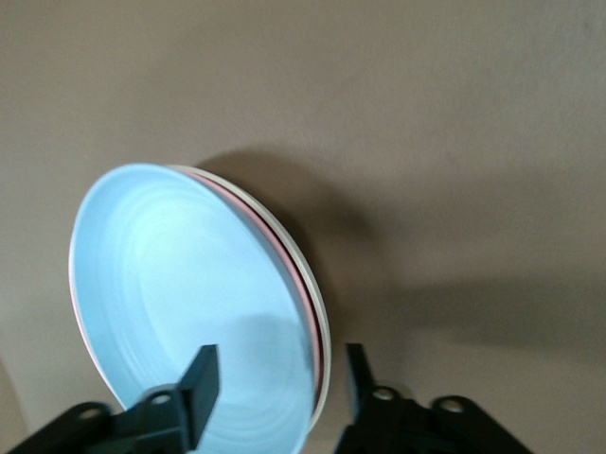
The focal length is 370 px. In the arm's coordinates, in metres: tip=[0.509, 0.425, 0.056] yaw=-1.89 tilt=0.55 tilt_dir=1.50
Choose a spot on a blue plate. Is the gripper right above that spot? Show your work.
Blue plate: pixel (175, 274)
Going straight down, the gripper lands at: (333, 314)
Gap right in the image: about -0.102 m
Gap up in the image: about 0.013 m
Image right, in the arm's axes = (cos(yaw), sin(yaw)) = (cos(-1.89), sin(-1.89)) = (-0.314, -0.949)
Image up, in the arm's axes = (-sin(yaw), cos(yaw)) = (0.949, -0.314)
Move = gap right * image right + gap up * image up = -0.102 * (-0.314, -0.949) + 0.013 * (0.949, -0.314) = (0.044, 0.093) m
New position = tip + move = (0.509, 0.425) + (0.044, 0.093) = (0.553, 0.518) m
Distance to move = sqrt(0.044^2 + 0.093^2) = 0.103 m
Lined up (within 0.02 m)? 0.103 >= 0.02, so no
